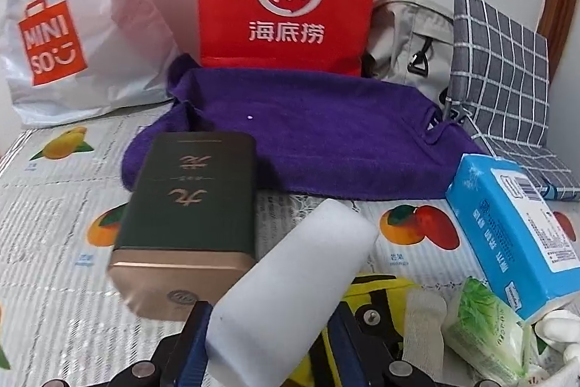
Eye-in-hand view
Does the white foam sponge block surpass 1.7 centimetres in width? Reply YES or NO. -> YES
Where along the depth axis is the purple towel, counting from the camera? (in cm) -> Somewhere near 33.7 centimetres.
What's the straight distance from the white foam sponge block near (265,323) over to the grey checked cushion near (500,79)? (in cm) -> I get 48.5 centimetres.
